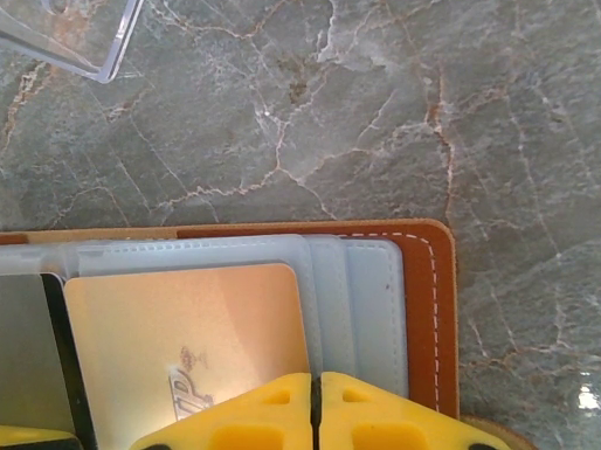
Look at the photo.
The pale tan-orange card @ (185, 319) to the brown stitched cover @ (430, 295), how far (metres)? 0.051
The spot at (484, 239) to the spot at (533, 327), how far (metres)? 0.019
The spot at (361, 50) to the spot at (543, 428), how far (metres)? 0.081
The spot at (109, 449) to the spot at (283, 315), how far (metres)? 0.061
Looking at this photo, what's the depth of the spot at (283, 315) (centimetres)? 9.2
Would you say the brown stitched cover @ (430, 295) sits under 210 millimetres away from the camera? yep
